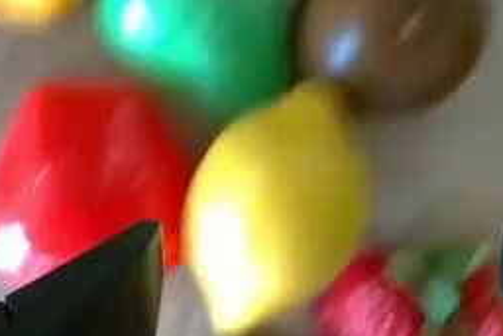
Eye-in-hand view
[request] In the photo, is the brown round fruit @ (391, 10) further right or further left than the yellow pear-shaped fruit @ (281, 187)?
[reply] Right.
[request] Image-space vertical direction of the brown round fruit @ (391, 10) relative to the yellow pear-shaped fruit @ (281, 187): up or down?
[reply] Up.
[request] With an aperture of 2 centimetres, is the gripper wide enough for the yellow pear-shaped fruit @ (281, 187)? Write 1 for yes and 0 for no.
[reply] 0
